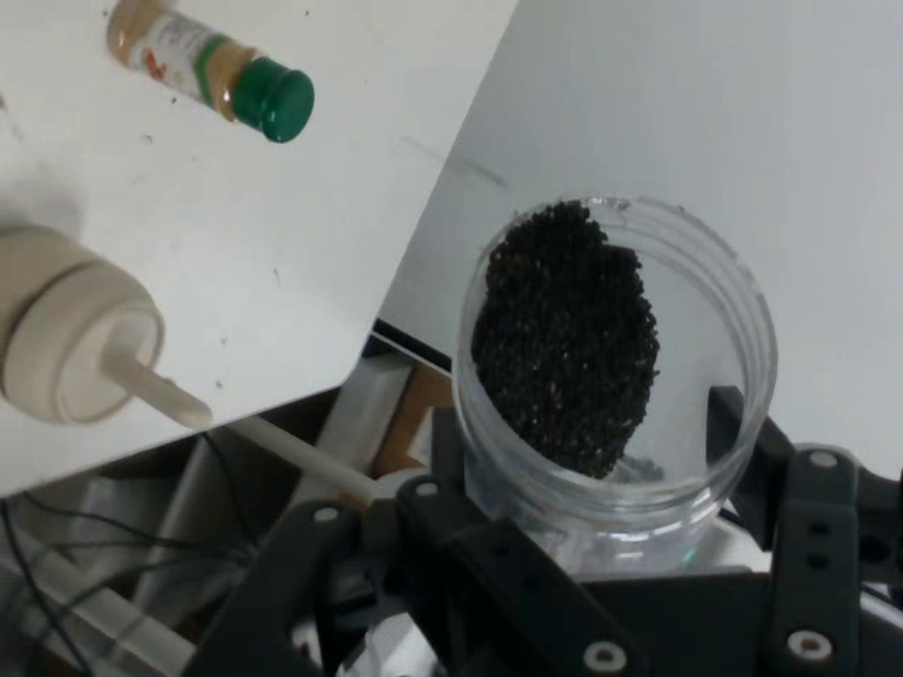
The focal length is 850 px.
The green cap width?
Looks like 3.8cm.
Distance of the spice bottle seen at (189, 57) from the lens?
It's about 41.2cm away.
Roughly how far is the spice bottle seen at (189, 57) from the green cap seen at (274, 95) in the actual scene?
Roughly 4.9cm in a straight line.
